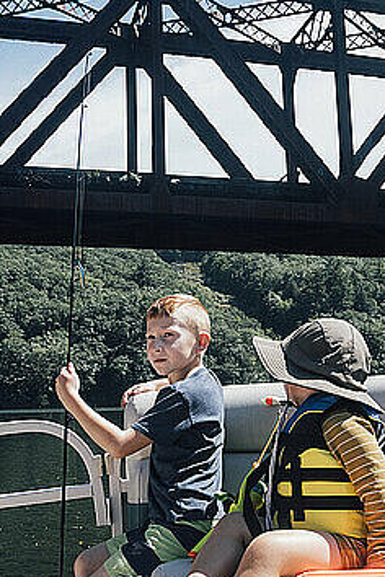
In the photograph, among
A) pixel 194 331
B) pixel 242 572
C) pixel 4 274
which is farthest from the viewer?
pixel 4 274

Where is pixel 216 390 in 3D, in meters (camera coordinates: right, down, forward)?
(0.07, 0.28, 2.37)

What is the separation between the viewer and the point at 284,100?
1836 centimetres

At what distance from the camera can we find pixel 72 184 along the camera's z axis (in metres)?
13.6

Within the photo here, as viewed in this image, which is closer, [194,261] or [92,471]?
[92,471]

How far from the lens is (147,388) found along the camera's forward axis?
270cm

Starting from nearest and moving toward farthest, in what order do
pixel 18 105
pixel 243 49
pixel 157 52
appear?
1. pixel 18 105
2. pixel 157 52
3. pixel 243 49

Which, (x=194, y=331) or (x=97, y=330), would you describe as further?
(x=97, y=330)

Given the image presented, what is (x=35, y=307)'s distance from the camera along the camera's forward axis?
44.2m

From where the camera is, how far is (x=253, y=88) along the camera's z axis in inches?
511

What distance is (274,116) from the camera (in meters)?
12.9

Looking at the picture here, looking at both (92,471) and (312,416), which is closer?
(312,416)

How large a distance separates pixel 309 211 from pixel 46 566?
24.7 feet

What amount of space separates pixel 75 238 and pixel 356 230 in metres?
12.5

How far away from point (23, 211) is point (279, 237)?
14.3 feet

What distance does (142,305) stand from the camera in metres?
44.7

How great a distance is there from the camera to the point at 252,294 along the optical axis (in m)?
51.8

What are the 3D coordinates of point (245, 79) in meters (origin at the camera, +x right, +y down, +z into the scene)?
(0.79, -3.12, 12.98)

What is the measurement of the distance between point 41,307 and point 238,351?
1064cm

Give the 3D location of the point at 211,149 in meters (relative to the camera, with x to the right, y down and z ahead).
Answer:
(0.27, -1.99, 12.41)

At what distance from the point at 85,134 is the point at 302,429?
4.93 feet

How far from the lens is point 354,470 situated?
1.83 meters

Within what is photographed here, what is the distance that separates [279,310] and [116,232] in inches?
1481
